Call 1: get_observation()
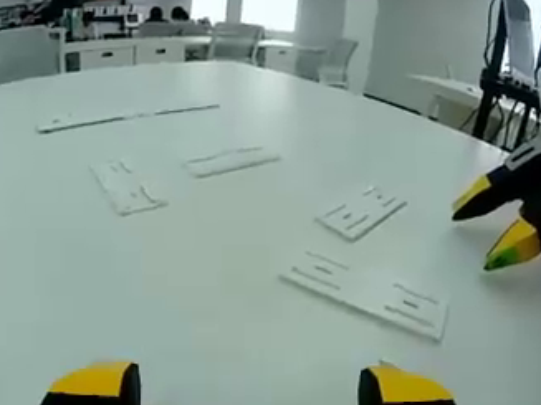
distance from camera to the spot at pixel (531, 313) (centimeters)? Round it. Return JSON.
{"answer_cm": 19}
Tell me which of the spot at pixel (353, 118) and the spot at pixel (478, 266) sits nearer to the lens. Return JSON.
{"answer": "spot at pixel (478, 266)"}
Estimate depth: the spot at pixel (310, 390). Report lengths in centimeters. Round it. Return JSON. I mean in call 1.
{"answer_cm": 14}
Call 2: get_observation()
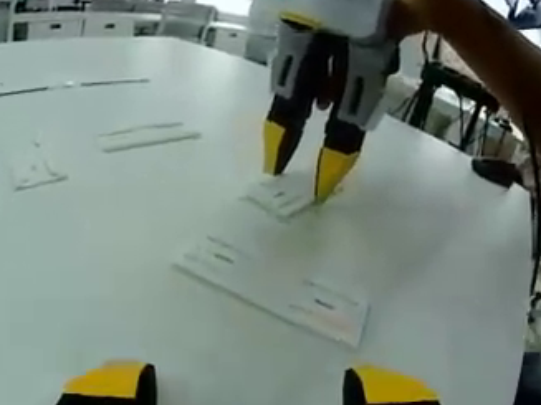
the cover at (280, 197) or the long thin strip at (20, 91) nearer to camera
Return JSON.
{"answer": "cover"}
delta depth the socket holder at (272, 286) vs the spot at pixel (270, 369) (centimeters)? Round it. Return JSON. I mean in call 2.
{"answer_cm": 5}
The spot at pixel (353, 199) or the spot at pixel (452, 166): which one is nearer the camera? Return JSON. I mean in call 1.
{"answer": "spot at pixel (353, 199)"}
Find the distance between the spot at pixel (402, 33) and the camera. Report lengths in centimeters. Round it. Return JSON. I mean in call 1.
{"answer_cm": 439}
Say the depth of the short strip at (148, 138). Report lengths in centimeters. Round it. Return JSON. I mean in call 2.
{"answer_cm": 31}
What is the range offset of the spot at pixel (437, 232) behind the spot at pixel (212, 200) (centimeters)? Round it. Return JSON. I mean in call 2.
{"answer_cm": 5}
